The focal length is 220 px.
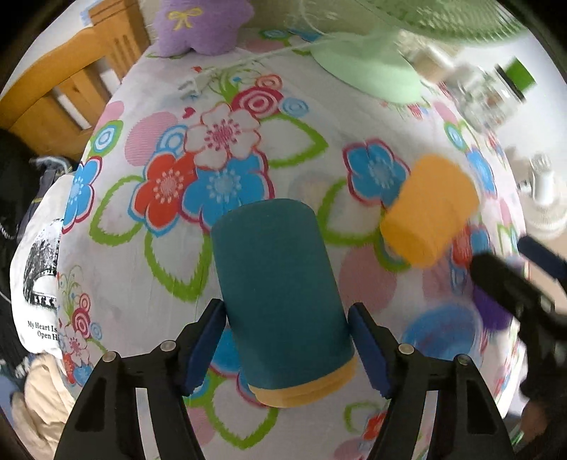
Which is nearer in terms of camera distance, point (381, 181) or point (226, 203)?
point (226, 203)

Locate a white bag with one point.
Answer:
(39, 283)

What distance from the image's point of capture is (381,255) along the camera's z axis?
6.62 inches

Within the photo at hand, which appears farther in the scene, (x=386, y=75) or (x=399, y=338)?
(x=386, y=75)

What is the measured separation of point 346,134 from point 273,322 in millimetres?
182

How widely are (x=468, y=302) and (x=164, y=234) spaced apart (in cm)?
30.8

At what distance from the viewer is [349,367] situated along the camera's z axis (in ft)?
0.323

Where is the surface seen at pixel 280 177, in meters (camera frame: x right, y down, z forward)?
(-0.004, -0.055, 0.169)

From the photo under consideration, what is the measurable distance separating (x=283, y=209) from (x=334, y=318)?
62 millimetres

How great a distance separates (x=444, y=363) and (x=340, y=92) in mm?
264

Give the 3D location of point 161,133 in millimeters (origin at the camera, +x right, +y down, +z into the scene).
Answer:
(-119, -108, 164)

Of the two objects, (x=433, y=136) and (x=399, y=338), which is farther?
(x=433, y=136)

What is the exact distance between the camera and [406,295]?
0.165 meters

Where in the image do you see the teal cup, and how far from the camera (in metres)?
(280,301), 0.099 metres

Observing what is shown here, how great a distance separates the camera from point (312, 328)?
0.097 metres

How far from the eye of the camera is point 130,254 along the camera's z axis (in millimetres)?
144

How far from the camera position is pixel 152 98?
17.1cm

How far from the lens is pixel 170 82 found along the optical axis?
17.7 cm

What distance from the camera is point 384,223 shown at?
14.8 centimetres
